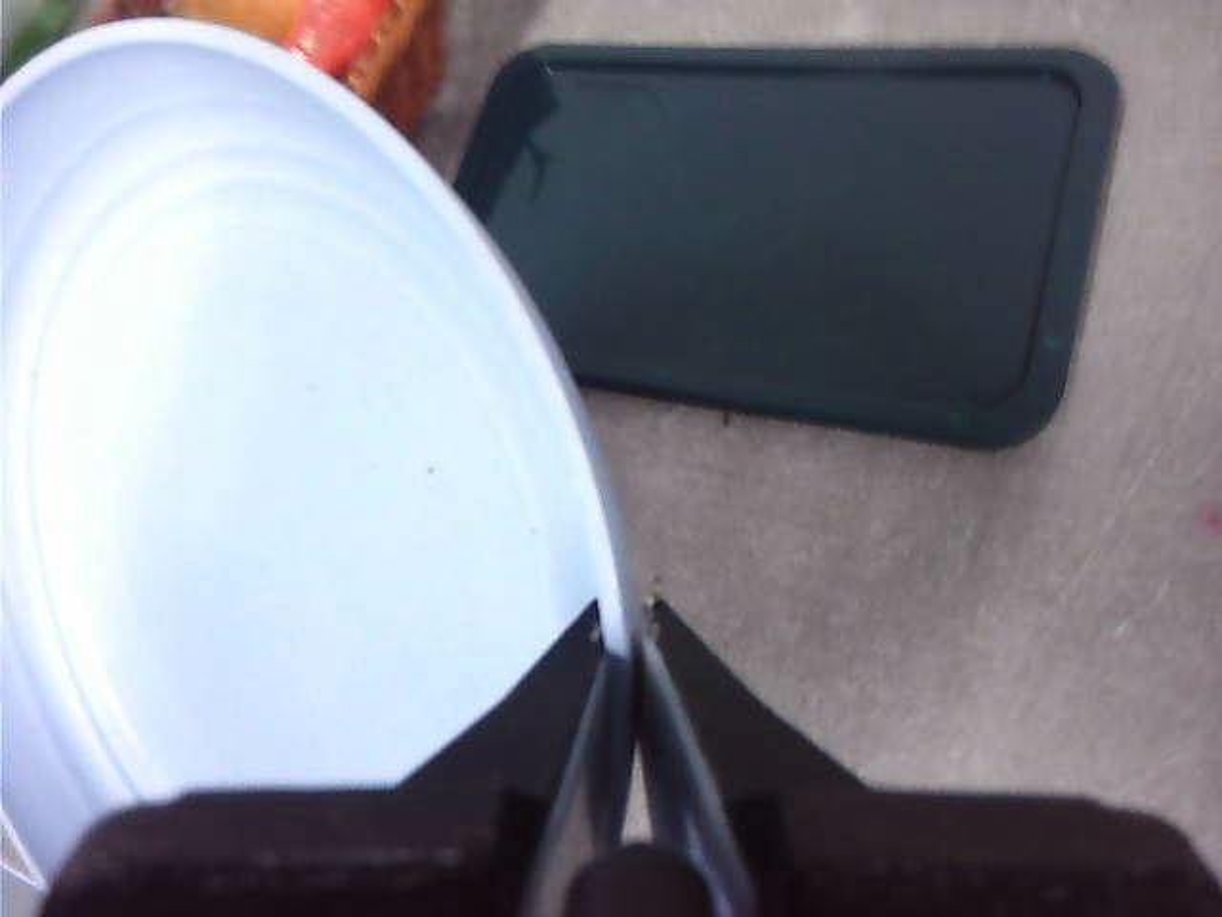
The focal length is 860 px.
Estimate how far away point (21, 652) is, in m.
0.198
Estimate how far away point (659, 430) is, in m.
0.337
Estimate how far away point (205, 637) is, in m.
0.188
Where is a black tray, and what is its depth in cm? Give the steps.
Location: (837, 237)
Edges: (464, 161), (1088, 258)
Span in the image = √((1088 − 464)² + (258 − 161)²) = 631 px
Actual span ≈ 27.0 cm
Depth = focal length × actual span ÷ span in the image = 860 × 27.0 ÷ 631 = 36.8 cm
